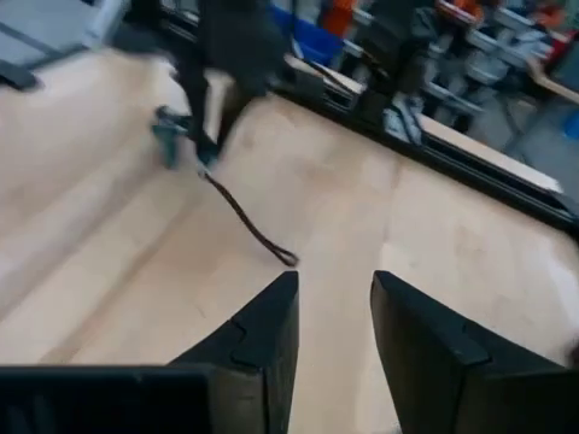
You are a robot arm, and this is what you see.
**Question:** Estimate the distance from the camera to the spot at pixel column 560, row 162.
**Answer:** around 2967 millimetres

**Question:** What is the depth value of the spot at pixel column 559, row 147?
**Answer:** around 3190 millimetres

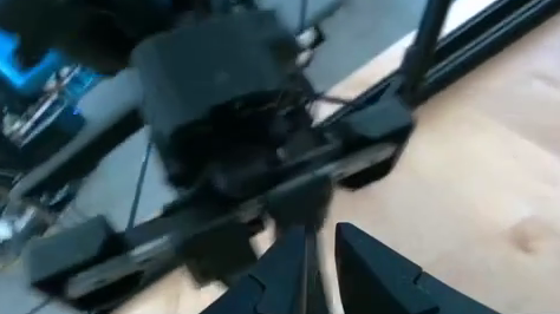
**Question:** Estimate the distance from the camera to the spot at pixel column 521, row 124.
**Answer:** around 350 millimetres

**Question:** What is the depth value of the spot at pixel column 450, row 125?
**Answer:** around 402 millimetres

